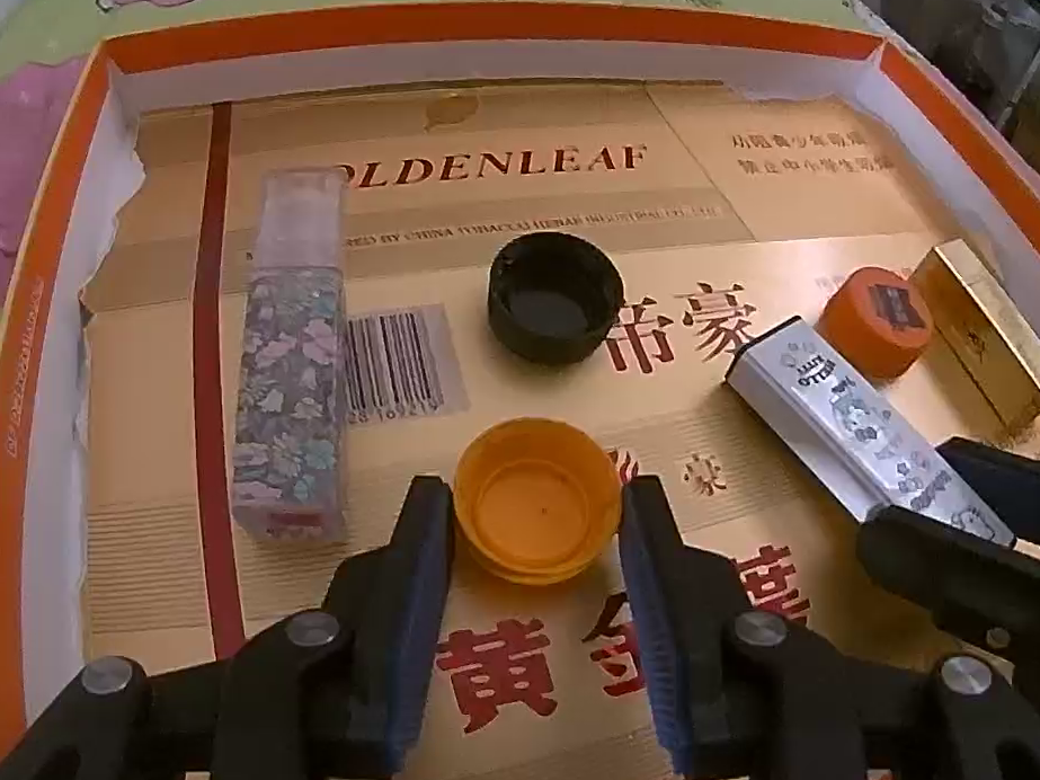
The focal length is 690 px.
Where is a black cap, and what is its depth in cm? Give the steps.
Position in the image: (554, 298)
Edge pixels: (554, 232), (554, 368)
Span in the image = 368 - 232 = 136 px
True span ~ 3.2 cm
Depth = focal length * true span / span in the image = 690 * 3.2 / 136 = 16.2 cm
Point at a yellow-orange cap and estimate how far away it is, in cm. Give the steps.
Position in the image: (538, 514)
Edge pixels: (536, 417), (536, 586)
Span in the image = 586 - 417 = 169 px
True span ~ 3.1 cm
Depth = focal length * true span / span in the image = 690 * 3.1 / 169 = 12.7 cm
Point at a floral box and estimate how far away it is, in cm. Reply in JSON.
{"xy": [292, 371], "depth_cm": 12.1}
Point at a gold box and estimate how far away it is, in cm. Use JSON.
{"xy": [988, 337], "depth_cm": 17.1}
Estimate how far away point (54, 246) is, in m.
0.131
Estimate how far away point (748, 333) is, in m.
0.172
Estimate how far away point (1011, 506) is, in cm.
12.5
